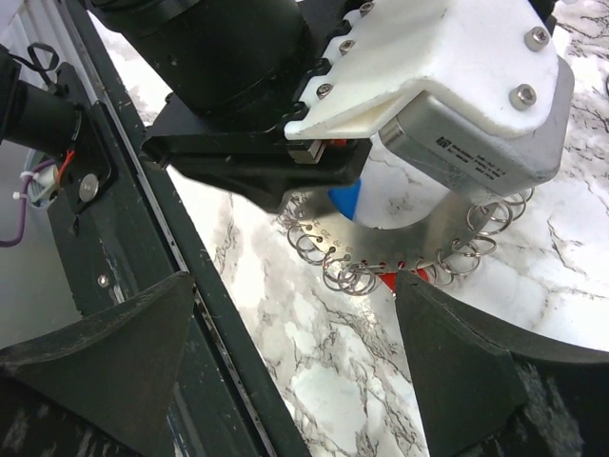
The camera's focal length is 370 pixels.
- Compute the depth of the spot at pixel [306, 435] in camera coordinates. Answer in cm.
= 24.2
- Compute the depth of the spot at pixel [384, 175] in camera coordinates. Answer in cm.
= 24.6
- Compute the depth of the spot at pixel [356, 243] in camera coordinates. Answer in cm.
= 24.6
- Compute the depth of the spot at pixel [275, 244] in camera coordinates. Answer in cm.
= 27.7
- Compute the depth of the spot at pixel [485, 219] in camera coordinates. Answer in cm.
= 21.2
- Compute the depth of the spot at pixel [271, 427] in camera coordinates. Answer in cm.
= 25.9
